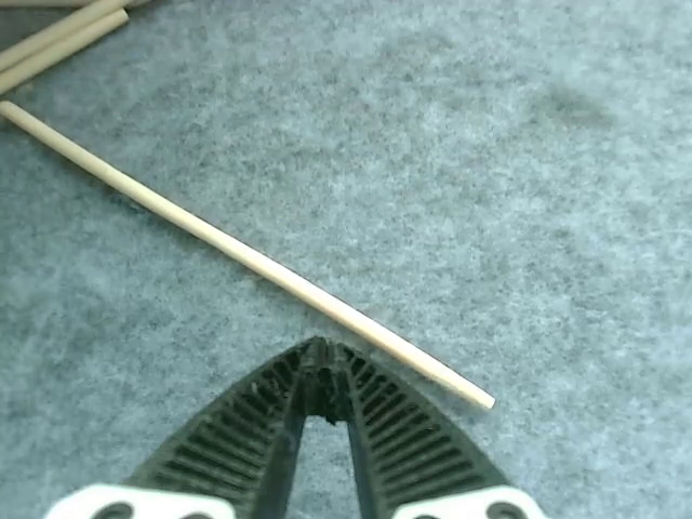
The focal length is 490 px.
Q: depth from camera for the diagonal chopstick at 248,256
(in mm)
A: Somewhere near 155 millimetres.
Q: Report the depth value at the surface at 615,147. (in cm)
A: Approximately 16 centimetres.
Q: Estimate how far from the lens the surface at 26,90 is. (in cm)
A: Maybe 18 centimetres.
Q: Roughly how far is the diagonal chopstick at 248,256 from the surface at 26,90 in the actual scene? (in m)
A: That's roughly 0.11 metres.
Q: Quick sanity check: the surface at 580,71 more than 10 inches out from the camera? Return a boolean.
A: False
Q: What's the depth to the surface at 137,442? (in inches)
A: It's 6 inches away.
